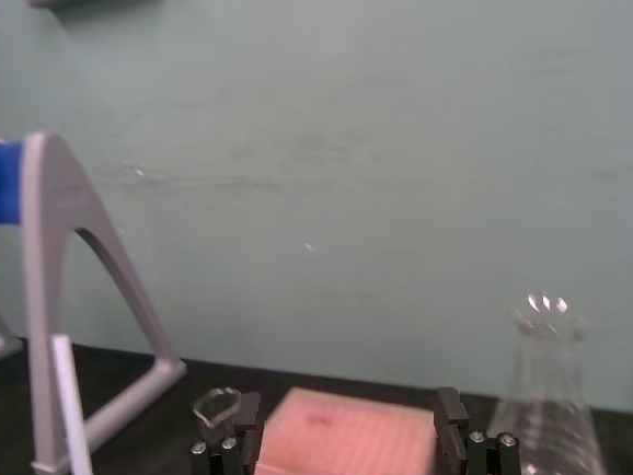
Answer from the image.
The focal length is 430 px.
am i right that pixel <551, 431> is further from camera than pixel <248, 43>
Return a boolean.
False

In this image, which is closer: pixel <379, 159> or pixel <107, 401>?
Pixel <107, 401>

Looking at this photo, what's the depth of pixel <115, 69>? Answer in cm.
About 74.4 cm

Pixel <425, 426> and pixel <446, 159>: which is further from the camera?
Pixel <446, 159>

